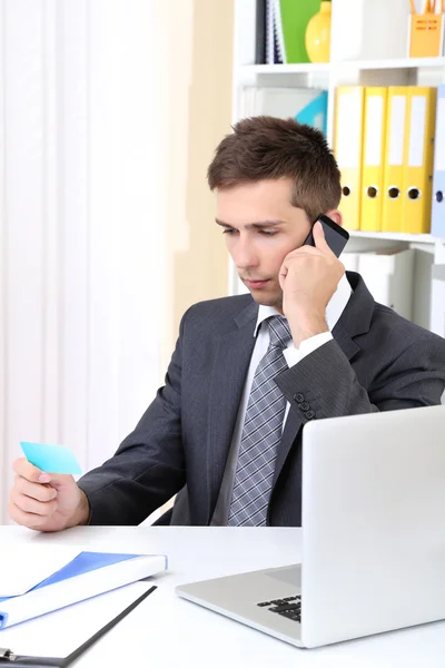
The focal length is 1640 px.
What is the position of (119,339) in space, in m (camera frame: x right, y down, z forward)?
(-0.35, 0.02, 5.58)

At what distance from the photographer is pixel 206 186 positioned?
5.93 m

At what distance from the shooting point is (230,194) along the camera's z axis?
119 inches

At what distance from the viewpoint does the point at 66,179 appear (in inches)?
209

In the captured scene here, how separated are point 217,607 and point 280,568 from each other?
0.86 ft

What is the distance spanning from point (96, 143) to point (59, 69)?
11.3 inches

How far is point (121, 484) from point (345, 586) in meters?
1.15

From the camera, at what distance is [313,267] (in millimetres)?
2879

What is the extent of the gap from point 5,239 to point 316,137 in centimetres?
212

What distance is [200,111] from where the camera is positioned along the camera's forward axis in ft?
19.1

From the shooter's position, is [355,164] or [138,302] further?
[138,302]

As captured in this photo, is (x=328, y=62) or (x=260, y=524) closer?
(x=260, y=524)

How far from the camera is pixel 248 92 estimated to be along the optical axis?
4.96 metres

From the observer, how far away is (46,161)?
17.1 feet

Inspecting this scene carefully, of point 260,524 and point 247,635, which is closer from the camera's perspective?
point 247,635

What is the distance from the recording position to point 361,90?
14.7 feet

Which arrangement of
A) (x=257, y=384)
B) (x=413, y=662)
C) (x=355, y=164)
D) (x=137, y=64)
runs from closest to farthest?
(x=413, y=662) → (x=257, y=384) → (x=355, y=164) → (x=137, y=64)

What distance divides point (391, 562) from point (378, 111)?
2689mm

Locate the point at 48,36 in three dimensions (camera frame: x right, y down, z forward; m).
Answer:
(-0.54, -0.93, 5.11)

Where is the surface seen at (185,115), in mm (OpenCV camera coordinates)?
(-130, -764, 5739)

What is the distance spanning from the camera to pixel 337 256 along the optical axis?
308 cm

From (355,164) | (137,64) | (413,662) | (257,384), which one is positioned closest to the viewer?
(413,662)

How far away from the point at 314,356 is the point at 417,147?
1.85 m
